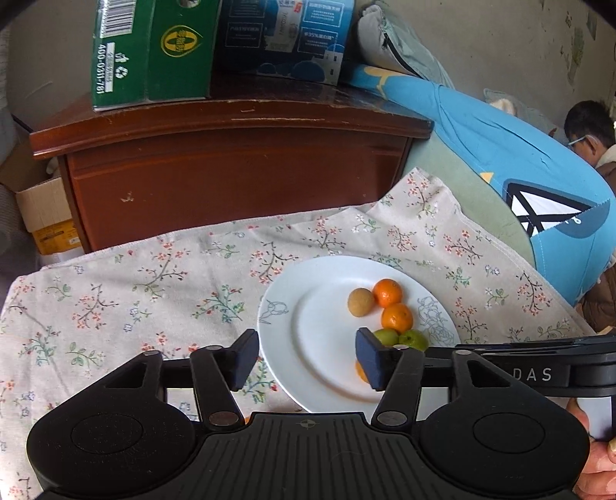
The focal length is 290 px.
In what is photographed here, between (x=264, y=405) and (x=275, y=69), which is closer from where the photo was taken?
(x=264, y=405)

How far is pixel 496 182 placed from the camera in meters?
0.29

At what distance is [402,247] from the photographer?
391 mm

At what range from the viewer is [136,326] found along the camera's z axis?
0.758 ft

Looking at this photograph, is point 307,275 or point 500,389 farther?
point 307,275

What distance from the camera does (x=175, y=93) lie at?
20.1 centimetres

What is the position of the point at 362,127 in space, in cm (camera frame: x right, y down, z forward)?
(6.4, -16.5, 31.1)

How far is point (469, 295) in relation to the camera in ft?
1.13

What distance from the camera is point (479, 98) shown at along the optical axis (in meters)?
0.79

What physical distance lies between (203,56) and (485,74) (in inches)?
42.33

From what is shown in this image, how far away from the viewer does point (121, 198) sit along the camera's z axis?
0.25m

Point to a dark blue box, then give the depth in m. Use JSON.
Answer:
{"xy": [285, 39], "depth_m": 0.386}

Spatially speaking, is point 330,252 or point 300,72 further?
point 300,72

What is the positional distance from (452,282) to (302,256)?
0.20 metres

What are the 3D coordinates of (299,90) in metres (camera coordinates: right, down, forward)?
(-0.012, -0.231, 0.327)

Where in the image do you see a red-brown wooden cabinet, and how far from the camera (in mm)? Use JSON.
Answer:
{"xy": [231, 173], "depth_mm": 298}

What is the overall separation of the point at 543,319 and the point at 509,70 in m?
1.13

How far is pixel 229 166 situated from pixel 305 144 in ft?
0.30

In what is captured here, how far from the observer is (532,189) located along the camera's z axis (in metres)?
0.25

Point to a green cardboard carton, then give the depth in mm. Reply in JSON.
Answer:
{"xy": [154, 58], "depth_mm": 170}
